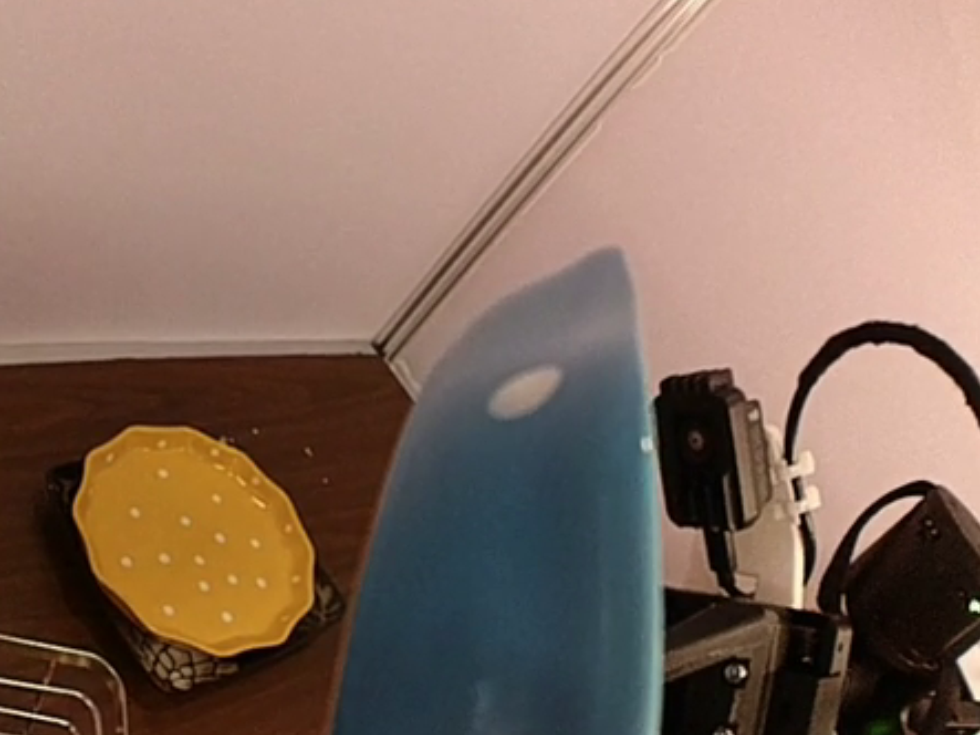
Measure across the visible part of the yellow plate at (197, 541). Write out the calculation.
Physical span ~ 19.5 cm
Opposite edges: (95, 448), (290, 631)
Span in the image = sqrt((290 - 95)**2 + (631 - 448)**2) = 267 px
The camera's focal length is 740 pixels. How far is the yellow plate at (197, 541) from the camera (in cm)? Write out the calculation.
Depth = focal length * physical span / span in the image = 740 * 19.5 / 267 = 54.0 cm
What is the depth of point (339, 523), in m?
0.69
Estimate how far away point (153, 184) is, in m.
0.55
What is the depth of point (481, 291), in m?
0.92
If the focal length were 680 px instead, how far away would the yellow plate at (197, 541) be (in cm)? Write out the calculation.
Depth = focal length * physical span / span in the image = 680 * 19.5 / 267 = 49.7 cm
